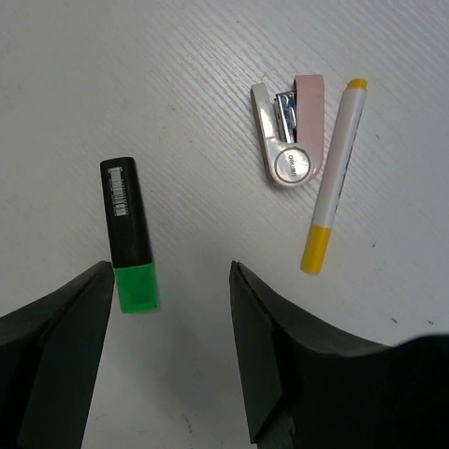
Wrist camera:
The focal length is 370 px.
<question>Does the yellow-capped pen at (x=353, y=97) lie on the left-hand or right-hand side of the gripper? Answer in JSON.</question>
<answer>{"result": "right"}</answer>
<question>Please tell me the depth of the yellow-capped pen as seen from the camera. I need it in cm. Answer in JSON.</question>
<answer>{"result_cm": 22.3}</answer>
